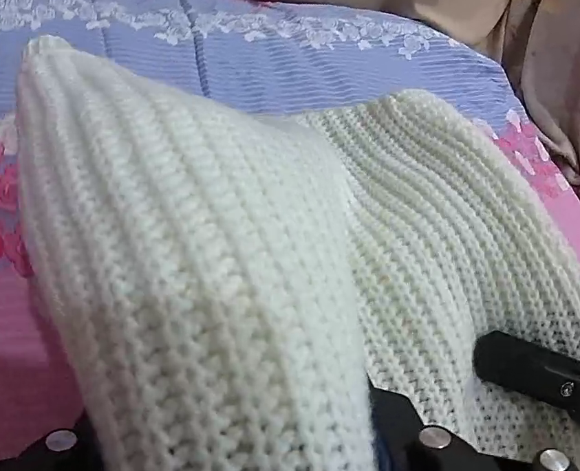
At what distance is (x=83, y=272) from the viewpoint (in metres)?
0.087

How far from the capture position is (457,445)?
7.8 cm

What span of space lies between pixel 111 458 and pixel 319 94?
305 millimetres

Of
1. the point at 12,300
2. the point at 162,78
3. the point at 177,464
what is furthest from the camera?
the point at 162,78

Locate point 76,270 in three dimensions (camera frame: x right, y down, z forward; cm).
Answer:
(-4.8, 0.8, 8.8)

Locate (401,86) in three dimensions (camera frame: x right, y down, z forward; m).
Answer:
(0.116, -0.151, 0.405)

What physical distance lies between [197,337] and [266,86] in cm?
26.9

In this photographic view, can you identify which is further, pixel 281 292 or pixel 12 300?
pixel 12 300

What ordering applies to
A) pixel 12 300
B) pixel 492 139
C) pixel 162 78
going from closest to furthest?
pixel 12 300 < pixel 162 78 < pixel 492 139

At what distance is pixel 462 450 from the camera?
0.249 ft

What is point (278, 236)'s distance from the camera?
0.096 meters

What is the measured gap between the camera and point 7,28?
0.236m

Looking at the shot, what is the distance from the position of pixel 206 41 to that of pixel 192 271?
29.1 centimetres

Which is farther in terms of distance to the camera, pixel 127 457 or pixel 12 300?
pixel 12 300

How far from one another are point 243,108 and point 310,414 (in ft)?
0.808

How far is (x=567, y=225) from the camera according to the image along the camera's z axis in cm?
42.6

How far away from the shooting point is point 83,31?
10.64 inches

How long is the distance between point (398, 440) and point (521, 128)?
0.552 m

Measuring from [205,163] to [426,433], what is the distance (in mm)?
81

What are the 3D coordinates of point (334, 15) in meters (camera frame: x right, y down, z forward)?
(0.056, -0.253, 0.443)

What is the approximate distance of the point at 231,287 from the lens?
0.084 metres

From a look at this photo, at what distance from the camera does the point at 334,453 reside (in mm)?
74

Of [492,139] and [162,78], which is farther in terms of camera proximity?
[492,139]
